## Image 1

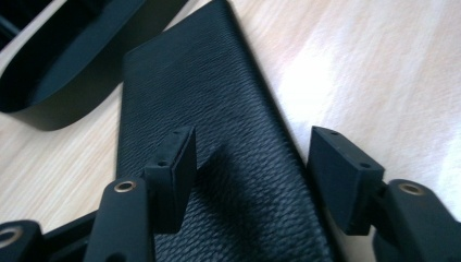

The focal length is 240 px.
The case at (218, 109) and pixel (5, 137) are 25.3 centimeters apart.
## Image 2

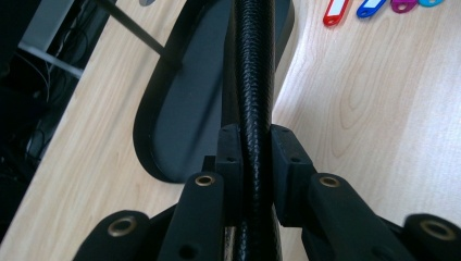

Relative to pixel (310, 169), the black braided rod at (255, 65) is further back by 3.3 centimeters.
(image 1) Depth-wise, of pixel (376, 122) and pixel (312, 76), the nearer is pixel (376, 122).
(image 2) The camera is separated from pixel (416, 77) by 21.9 centimeters.
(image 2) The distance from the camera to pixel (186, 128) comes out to 31.0 centimeters.
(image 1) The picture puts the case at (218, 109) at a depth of 12.6 centimeters.
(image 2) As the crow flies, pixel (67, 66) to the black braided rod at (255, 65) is 159.4 centimeters.
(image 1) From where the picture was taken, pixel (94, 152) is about 17.6 centimeters away.
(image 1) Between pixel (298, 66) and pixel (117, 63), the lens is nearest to pixel (298, 66).
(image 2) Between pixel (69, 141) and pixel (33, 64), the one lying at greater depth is pixel (33, 64).
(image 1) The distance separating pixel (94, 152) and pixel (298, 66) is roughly 15.7 centimeters.
